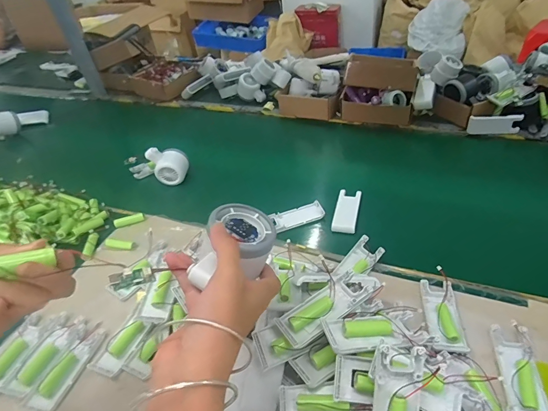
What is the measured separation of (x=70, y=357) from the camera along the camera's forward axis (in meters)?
0.47

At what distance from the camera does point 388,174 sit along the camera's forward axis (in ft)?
3.02

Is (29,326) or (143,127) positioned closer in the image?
(29,326)

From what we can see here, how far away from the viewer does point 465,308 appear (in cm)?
44.0

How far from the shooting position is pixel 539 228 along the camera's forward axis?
761mm

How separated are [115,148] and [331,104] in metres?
0.74

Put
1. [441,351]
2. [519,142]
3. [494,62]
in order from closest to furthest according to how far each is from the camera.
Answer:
[441,351], [519,142], [494,62]

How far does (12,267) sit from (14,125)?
0.99m

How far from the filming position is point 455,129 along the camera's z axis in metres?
0.78

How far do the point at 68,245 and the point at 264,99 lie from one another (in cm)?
60.2

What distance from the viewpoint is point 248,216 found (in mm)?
323

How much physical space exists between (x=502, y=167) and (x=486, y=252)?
239 mm

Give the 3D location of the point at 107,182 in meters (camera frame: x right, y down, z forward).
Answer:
(-0.544, -0.077, 1.221)

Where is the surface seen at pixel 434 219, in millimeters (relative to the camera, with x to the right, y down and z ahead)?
(430, 37, 916)

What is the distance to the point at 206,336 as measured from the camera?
0.688 ft

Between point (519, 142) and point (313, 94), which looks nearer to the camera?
point (519, 142)

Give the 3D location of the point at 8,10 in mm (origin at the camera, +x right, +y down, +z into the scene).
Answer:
(-1397, -1034, 2003)

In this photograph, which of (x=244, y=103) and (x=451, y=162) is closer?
(x=451, y=162)

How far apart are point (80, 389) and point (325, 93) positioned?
2.523ft

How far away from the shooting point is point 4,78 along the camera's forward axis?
1524 mm

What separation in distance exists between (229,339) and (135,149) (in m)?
1.13

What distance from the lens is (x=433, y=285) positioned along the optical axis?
469 millimetres

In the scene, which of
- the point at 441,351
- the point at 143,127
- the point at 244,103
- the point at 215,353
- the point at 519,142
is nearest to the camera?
the point at 215,353
